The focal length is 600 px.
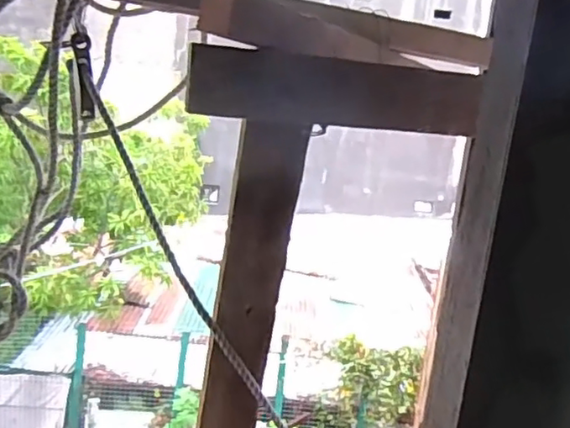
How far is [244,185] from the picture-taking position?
2.447 feet

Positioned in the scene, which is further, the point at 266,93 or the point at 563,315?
the point at 266,93

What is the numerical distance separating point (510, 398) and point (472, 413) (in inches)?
1.61

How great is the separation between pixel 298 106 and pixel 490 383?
38.3 centimetres

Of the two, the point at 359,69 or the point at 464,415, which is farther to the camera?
the point at 359,69

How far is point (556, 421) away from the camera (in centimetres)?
55.8

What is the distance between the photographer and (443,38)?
89.9 centimetres

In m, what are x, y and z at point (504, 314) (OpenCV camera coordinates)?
(0.196, 0.089, 0.531)

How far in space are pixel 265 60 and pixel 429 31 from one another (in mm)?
316

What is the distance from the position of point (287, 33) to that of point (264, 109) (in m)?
0.09

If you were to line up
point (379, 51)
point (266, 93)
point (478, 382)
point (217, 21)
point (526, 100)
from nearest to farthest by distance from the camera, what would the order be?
1. point (526, 100)
2. point (478, 382)
3. point (217, 21)
4. point (266, 93)
5. point (379, 51)

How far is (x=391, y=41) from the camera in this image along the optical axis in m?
0.90

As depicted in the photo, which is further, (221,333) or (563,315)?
(221,333)

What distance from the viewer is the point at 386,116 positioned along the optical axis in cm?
73.4

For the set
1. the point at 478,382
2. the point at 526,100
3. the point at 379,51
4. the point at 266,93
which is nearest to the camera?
the point at 526,100

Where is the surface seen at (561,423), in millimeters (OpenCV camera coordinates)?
(258, 195, 558)

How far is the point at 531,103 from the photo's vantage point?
0.48m

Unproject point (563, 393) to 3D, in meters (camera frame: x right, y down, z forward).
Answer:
(0.258, 0.166, 0.553)

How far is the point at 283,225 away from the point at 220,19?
0.27m

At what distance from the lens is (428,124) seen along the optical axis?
74.4 centimetres

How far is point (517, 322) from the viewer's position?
53.6 centimetres

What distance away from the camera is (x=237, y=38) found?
2.276 ft

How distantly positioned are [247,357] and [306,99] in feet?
1.13
